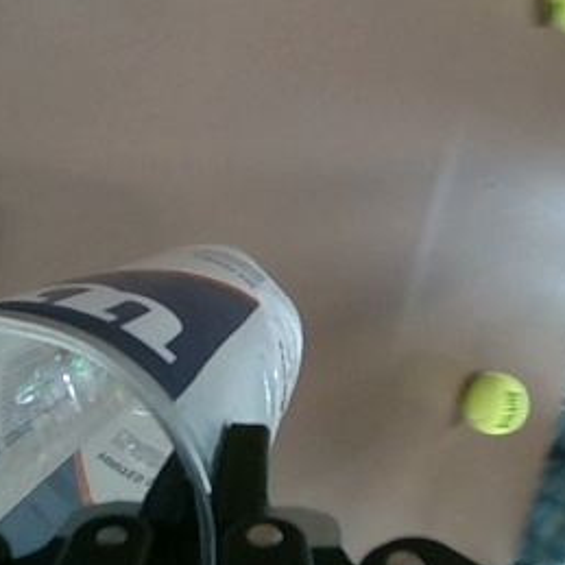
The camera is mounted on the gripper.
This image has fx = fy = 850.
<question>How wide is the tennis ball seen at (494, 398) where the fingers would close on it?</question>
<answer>2.9 in</answer>
